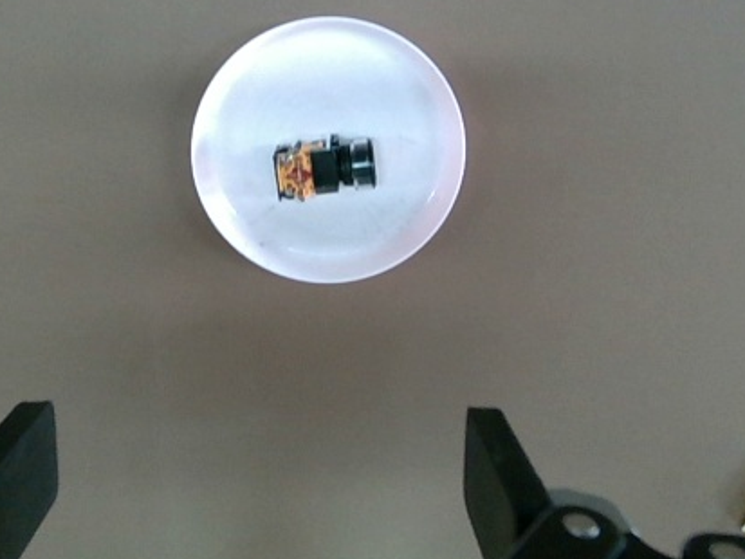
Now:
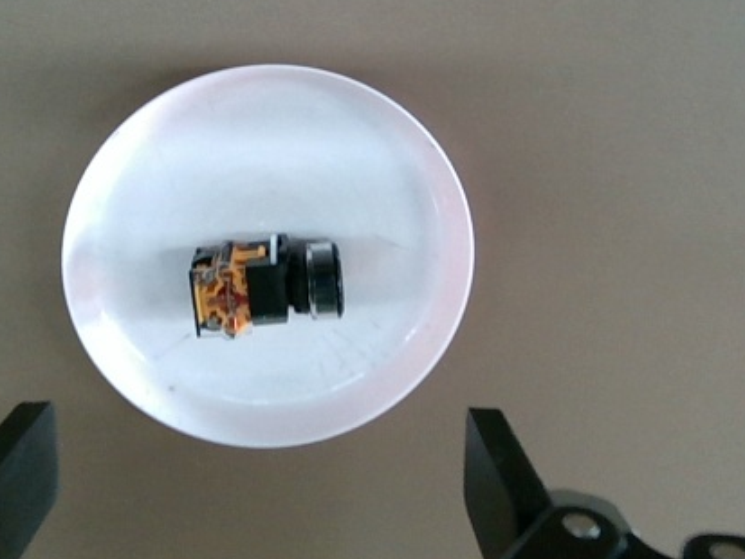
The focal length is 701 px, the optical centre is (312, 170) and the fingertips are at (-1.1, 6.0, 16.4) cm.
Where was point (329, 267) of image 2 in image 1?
[365, 153]
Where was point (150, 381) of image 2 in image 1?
[248, 238]
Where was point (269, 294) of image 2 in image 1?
[326, 171]
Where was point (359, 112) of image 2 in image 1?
[387, 51]
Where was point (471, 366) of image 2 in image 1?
[470, 231]
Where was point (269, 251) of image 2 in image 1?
[325, 144]
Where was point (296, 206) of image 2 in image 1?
[344, 116]
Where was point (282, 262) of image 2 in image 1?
[334, 150]
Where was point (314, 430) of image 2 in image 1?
[360, 270]
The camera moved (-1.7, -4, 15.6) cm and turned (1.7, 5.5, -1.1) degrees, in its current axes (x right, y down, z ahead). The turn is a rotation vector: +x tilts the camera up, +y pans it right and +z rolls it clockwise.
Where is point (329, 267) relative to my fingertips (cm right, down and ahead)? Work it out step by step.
Match in image 1: (365, 153)
Lens distortion: small
Corrected for the turn = (365, 153) rotated by (-1.7, -5.5, 1.1) degrees = (298, 174)
Disparity in y = 174 - 267 = -93 px
Pixels from centre = 174 - 170 = 4 px
Depth = (focal length * move down - pixels from centre * move ahead) / disparity = (701 * (-4) - 4 * 15.6) / (-93) = (-2804 - 62.4) / (-93) = -2866.4 / (-93) = 30.8 cm
Right of the camera = (x - centre x) * depth / focal length = (329 - 312) * 30.8 / 701 = 0.7 cm
Down from the camera = (y - centre y) * depth / focal length = (267 - 170) * 30.8 / 701 = 4.3 cm
Offset = (right, down, depth) - fingertips = (0.7, 4.3, 30.8) - (-1.1, 6.0, 16.4) = (1.8, -1.7, 14.4) cm
Would the fingertips close on that exact spot? no
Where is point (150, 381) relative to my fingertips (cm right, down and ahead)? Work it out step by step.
Match in image 1: (248, 238)
Lens distortion: small
Corrected for the turn = (248, 238) rotated by (-1.7, -5.5, 1.1) degrees = (177, 258)
Disparity in y = 258 - 381 = -123 px
Pixels from centre = 258 - 170 = 88 px
Depth = (focal length * move down - pixels from centre * move ahead) / disparity = (701 * (-4) - 88 * 15.6) / (-123) = (-2804 - 1372.8) / (-123) = -4176.8 / (-123) = 34.0 cm
Right of the camera = (x - centre x) * depth / focal length = (150 - 312) * 34.0 / 701 = -7.9 cm
Down from the camera = (y - centre y) * depth / focal length = (381 - 170) * 34.0 / 701 = 10.2 cm
Offset = (right, down, depth) - fingertips = (-7.9, 10.2, 34.0) - (-1.1, 6.0, 16.4) = (-6.8, 4.2, 17.6) cm
Would the fingertips close on that exact spot? no
